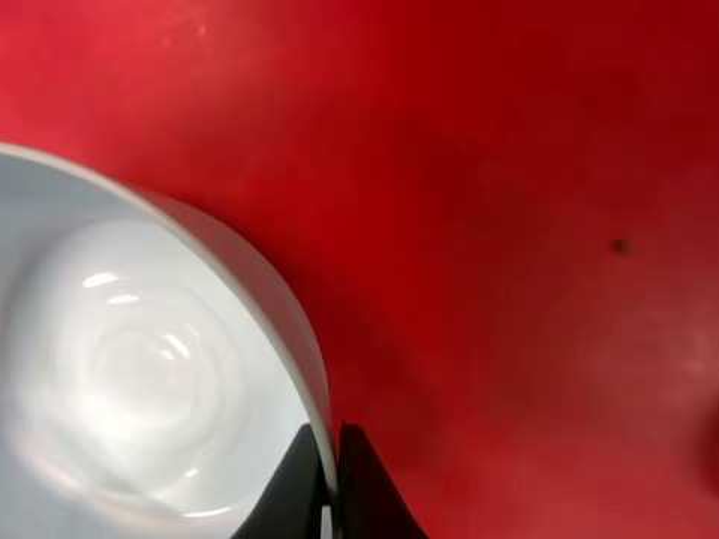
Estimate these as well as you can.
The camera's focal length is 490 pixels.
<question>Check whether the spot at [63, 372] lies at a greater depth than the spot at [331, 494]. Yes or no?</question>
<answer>Yes.</answer>
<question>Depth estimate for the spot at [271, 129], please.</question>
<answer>11.1 centimeters.</answer>
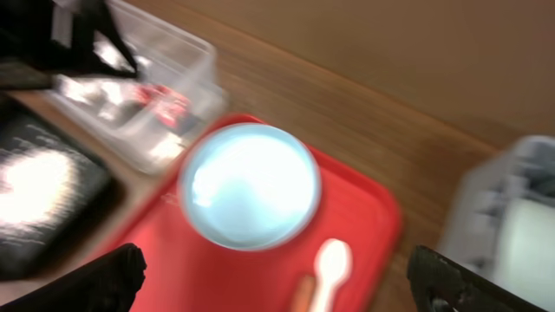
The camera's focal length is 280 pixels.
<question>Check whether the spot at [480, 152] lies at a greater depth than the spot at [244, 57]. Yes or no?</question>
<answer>No.</answer>
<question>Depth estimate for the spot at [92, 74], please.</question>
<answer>20.3 centimeters.</answer>
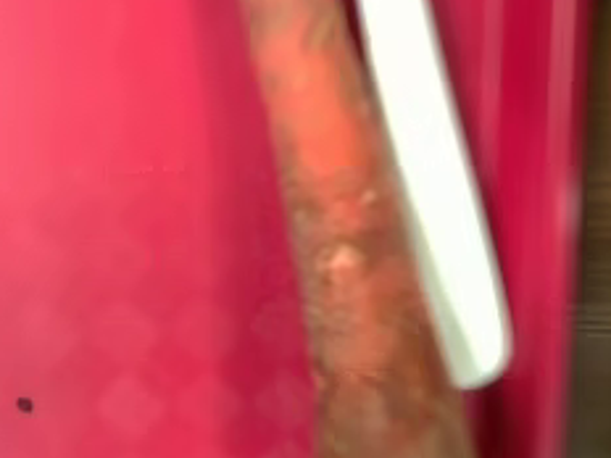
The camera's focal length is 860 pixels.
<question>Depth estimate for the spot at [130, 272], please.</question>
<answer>19.0 centimeters.</answer>
